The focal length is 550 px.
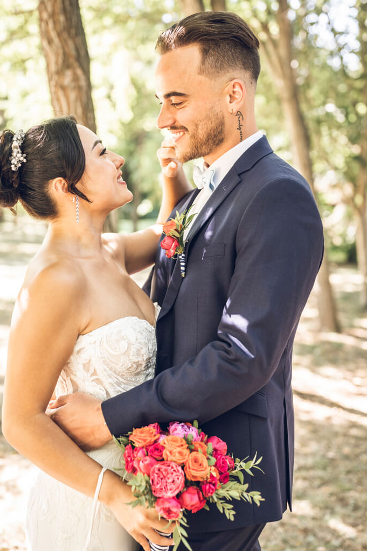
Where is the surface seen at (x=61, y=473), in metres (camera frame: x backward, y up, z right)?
(-2.12, -0.76, -0.47)

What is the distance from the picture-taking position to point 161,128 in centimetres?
244

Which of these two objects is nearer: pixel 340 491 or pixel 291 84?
pixel 340 491

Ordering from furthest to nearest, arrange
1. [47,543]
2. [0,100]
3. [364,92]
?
[0,100] > [364,92] > [47,543]

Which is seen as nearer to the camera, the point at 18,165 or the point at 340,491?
the point at 18,165

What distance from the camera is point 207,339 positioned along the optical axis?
2.16 m

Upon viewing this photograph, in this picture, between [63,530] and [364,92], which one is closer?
[63,530]

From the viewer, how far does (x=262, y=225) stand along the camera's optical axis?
6.52 ft

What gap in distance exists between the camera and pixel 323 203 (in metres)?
20.4

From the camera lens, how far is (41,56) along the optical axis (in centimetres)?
877

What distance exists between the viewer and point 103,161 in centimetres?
260

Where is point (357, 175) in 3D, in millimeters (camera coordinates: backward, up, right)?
(-10823, 1952, 3381)

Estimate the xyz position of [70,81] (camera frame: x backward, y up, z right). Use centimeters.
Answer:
(-360, 127, -73)

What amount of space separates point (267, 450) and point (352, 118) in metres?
10.0

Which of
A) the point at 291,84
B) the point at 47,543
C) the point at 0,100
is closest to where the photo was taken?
the point at 47,543

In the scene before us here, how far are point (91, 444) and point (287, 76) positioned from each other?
802cm

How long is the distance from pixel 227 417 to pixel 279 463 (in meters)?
0.34

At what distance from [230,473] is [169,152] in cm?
167

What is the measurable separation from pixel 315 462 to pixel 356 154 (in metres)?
6.98

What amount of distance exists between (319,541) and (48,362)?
10.4 ft

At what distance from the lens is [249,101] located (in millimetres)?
2465

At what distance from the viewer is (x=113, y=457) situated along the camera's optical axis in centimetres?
229

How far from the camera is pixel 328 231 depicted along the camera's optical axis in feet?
57.2
